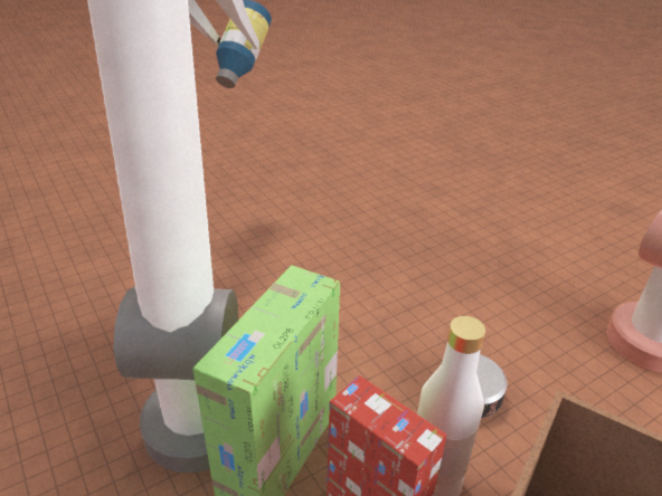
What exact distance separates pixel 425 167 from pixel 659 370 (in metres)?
0.64

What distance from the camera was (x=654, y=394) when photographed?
72.9 cm

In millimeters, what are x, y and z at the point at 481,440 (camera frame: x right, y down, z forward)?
(178, 228, 667)

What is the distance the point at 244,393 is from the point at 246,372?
0.02m

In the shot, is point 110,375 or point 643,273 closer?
point 110,375

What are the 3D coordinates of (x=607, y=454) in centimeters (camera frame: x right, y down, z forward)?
(25.0, 18.6, 50.8)

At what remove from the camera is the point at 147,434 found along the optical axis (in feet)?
2.05

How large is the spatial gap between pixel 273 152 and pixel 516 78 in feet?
2.94

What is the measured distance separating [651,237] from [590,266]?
258 mm

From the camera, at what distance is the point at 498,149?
1.33 meters

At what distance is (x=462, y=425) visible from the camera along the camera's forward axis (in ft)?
1.71

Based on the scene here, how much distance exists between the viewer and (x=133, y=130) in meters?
0.45

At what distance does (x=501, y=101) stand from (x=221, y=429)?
135.2 centimetres

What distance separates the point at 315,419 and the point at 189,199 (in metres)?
0.29

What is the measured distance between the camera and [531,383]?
74.1cm

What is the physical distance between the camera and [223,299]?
1.836 feet

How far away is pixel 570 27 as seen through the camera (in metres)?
2.29

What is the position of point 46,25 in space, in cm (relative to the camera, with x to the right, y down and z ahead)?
(-106.6, -83.5, 212.9)

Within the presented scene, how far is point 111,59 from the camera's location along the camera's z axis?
424 millimetres
